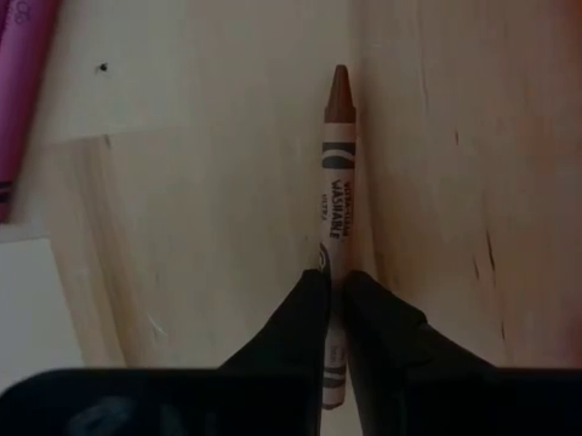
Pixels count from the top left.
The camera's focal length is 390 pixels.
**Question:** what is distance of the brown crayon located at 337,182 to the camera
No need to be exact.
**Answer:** 99 millimeters.

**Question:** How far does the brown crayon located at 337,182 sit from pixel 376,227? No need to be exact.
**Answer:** 18 millimeters.

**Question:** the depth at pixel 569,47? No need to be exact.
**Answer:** 93 millimeters.

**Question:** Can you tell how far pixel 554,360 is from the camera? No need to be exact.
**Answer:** 109 millimeters.

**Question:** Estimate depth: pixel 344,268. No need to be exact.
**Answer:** 103 millimeters.

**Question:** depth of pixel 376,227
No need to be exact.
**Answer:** 106 millimeters.

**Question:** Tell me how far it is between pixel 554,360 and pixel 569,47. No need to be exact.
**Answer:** 85 millimeters.

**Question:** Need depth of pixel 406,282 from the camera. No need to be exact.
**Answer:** 108 millimeters.

